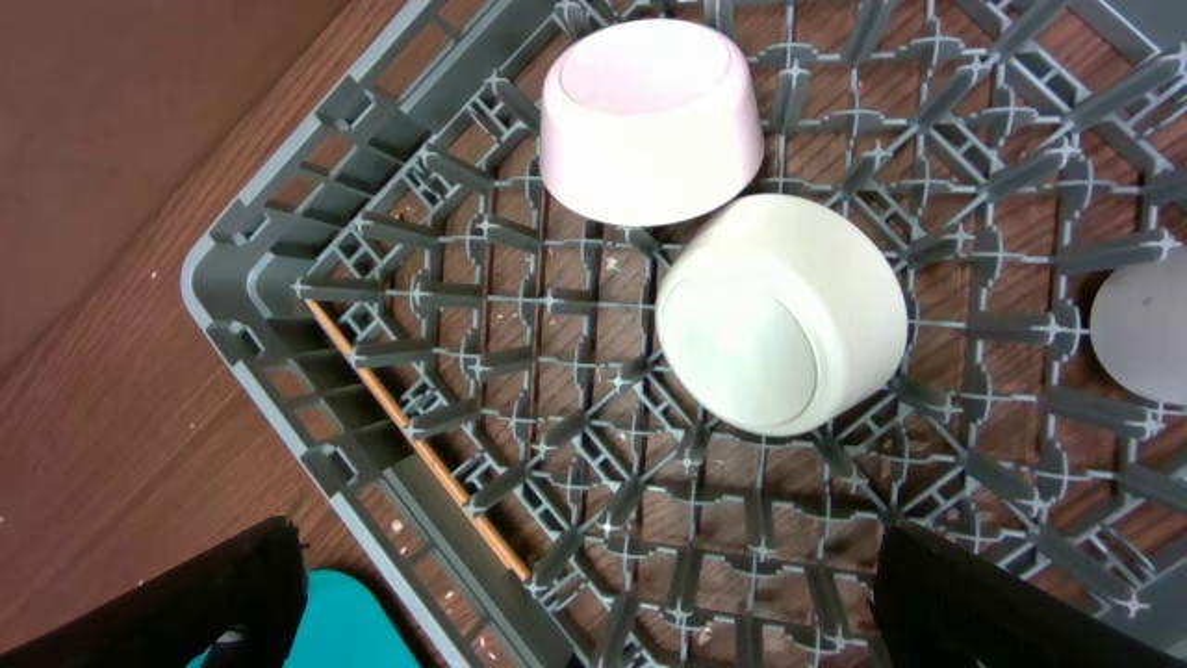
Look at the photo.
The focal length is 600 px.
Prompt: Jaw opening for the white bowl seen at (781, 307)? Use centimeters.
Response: Roughly 10.6 cm.

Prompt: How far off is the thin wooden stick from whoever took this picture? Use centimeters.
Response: 38.6 cm.

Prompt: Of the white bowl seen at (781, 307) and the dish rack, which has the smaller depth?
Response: The white bowl, it seems.

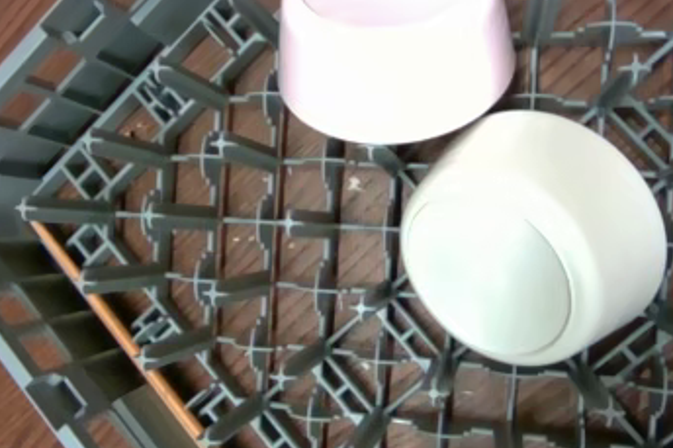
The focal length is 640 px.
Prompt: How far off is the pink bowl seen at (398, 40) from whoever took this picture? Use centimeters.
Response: 26.4 cm.

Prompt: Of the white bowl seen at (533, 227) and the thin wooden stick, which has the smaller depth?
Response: The white bowl, it seems.

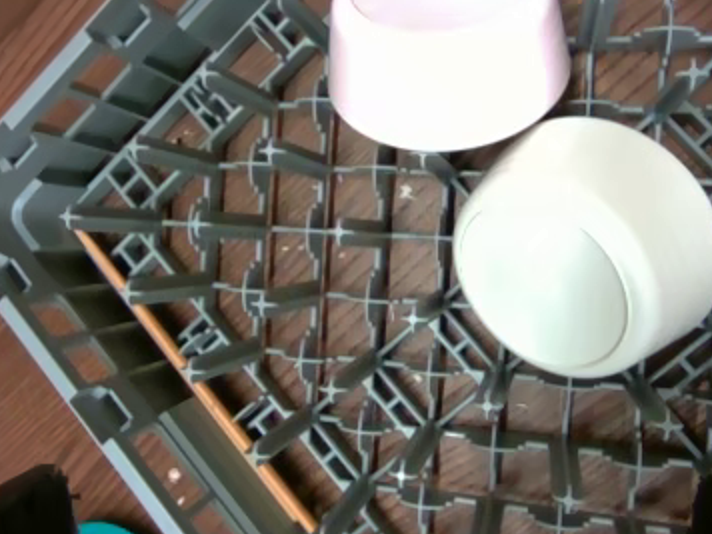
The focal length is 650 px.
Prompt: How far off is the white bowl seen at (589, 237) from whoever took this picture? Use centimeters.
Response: 24.8 cm.

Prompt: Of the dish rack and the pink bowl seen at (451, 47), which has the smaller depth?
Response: The pink bowl, it seems.

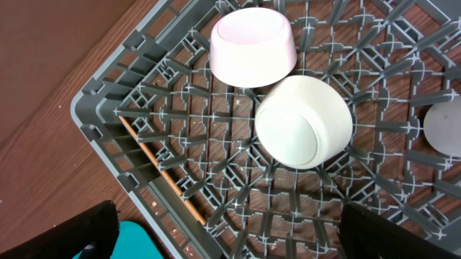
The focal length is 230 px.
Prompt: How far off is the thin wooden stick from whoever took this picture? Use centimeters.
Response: 38.5 cm.

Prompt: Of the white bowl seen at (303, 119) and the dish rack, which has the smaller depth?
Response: The white bowl, it seems.

